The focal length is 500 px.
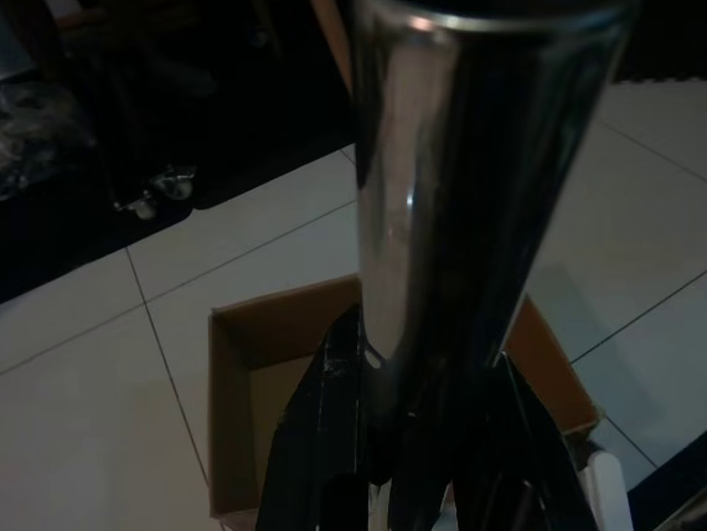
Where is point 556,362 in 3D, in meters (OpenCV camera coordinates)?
(0.242, 0.115, 0.577)

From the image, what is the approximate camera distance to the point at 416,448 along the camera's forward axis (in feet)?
0.230

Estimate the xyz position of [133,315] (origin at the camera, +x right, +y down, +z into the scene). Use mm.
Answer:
(-392, 89, 885)

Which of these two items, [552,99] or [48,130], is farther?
[48,130]

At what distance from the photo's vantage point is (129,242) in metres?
1.011

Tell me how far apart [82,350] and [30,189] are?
21.36 inches

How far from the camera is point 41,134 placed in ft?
3.816

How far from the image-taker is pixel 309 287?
653mm

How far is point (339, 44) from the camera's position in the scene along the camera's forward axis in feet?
2.965

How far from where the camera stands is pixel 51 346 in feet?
2.848

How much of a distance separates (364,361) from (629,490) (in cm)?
68.6

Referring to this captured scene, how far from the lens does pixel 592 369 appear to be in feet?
2.301

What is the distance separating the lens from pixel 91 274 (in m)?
0.967

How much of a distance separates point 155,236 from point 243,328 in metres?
0.441

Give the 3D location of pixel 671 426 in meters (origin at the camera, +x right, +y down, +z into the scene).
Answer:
(0.423, 0.213, 0.635)

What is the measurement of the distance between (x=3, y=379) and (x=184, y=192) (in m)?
0.470

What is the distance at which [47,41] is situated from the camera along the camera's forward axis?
119.5 centimetres

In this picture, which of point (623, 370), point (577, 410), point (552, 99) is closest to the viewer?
point (552, 99)

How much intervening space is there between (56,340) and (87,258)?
188 mm

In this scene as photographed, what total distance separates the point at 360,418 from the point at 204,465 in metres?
0.709

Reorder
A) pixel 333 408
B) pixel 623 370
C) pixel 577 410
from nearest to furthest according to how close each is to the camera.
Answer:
1. pixel 333 408
2. pixel 577 410
3. pixel 623 370

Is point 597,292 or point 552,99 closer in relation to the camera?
point 552,99

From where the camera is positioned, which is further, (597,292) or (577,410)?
(597,292)
